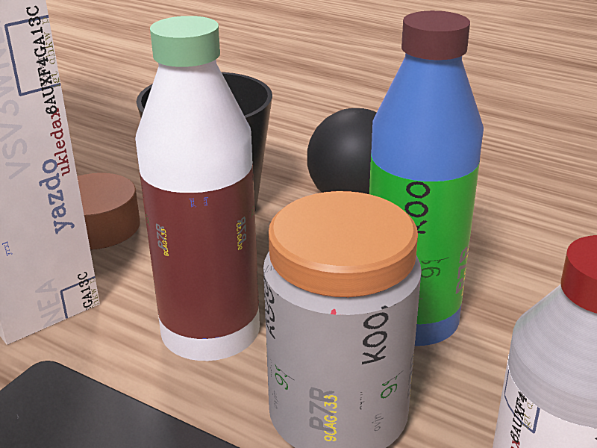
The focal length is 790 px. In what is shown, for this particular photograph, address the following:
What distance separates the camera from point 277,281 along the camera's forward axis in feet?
1.06

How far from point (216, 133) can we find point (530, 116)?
1.303 ft

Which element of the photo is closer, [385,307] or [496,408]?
[385,307]

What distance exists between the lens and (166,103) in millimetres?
352

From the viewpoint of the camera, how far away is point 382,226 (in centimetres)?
32.6

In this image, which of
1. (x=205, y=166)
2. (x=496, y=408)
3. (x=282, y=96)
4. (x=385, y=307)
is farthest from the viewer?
(x=282, y=96)

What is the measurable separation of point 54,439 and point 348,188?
0.798ft

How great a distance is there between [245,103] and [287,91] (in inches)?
7.44

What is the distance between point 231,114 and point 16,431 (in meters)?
0.18

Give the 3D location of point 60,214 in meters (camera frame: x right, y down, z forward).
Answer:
(-0.125, -0.005, 0.417)

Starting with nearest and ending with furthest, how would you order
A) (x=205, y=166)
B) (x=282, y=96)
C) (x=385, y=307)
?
(x=385, y=307) < (x=205, y=166) < (x=282, y=96)

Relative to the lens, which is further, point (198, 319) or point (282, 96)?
point (282, 96)

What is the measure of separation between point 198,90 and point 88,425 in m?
0.16

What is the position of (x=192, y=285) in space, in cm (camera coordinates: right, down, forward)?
(-5.2, 3.0, 39.2)

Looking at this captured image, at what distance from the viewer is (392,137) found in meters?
0.37

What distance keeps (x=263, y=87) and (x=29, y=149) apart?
178mm

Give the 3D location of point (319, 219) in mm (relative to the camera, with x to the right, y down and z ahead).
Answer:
(9, -2, 331)

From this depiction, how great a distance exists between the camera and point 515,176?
1.918 feet

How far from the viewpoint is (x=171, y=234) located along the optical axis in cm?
37.8

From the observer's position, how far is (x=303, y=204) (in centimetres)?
34.2

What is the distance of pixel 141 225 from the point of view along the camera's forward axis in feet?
1.75

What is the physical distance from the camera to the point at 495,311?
45.0 centimetres
